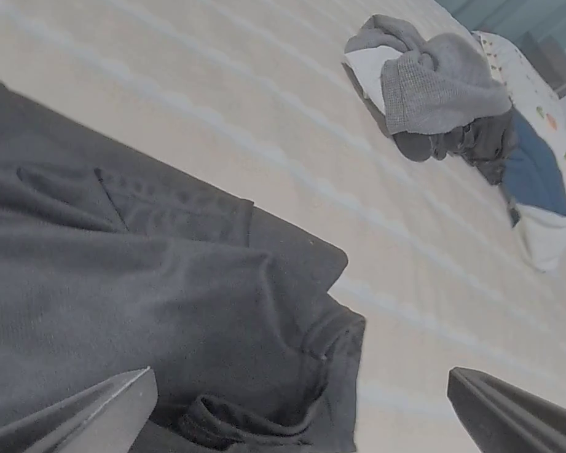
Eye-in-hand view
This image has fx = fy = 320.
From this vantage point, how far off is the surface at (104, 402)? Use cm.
7
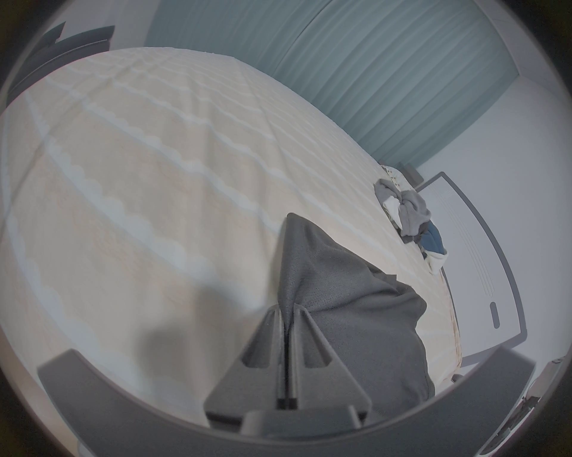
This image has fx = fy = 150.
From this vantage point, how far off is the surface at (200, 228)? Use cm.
11
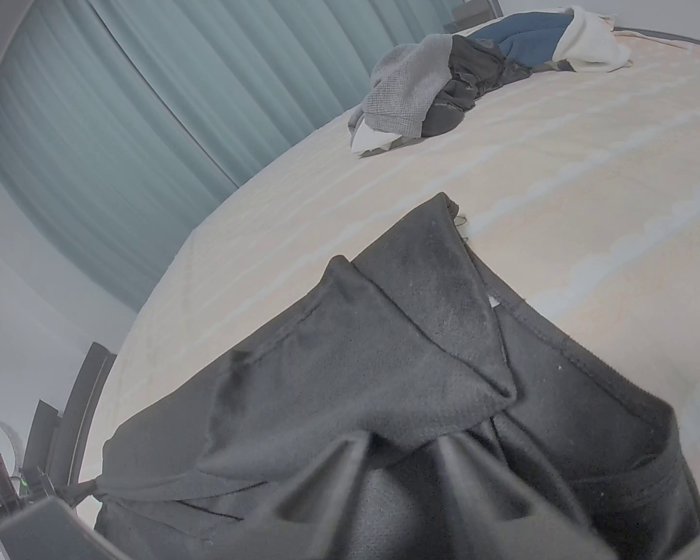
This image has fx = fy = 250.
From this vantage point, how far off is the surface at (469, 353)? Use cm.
10
